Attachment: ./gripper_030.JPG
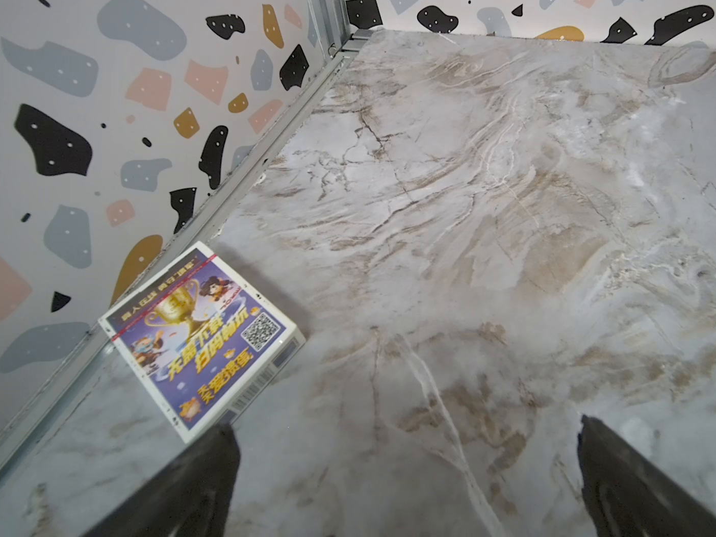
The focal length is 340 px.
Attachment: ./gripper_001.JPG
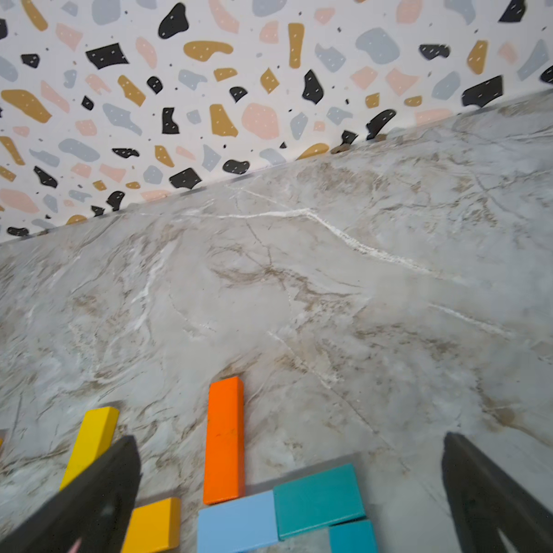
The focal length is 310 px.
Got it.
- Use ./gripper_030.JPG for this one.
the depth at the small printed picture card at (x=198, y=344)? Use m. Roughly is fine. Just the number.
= 0.17
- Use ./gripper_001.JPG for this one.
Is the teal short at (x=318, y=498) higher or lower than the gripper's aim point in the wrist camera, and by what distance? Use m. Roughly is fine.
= down: 0.14
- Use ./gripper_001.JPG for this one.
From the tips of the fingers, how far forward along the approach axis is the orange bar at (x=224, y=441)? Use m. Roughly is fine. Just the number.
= 0.11
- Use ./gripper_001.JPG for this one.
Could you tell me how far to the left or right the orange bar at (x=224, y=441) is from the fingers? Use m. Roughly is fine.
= left: 0.06
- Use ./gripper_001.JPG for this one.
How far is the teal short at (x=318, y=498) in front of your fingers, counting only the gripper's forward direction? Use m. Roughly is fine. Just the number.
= 0.07
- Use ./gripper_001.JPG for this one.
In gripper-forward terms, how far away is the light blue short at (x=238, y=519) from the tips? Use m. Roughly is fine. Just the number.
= 0.06
